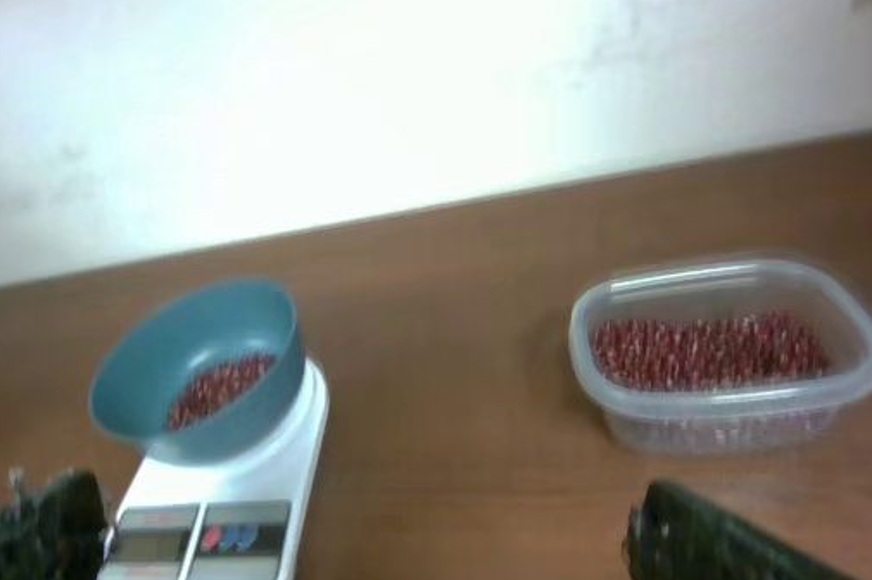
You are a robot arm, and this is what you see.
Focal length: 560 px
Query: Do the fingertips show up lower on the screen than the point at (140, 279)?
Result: yes
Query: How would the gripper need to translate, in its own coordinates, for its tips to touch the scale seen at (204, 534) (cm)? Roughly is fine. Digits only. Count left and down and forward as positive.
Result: [+12, +24, +22]
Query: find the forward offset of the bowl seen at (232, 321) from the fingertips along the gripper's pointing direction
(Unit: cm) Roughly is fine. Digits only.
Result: 38
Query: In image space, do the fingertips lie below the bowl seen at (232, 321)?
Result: yes
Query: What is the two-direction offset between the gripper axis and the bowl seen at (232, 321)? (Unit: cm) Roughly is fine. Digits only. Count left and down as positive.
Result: [+13, +16]
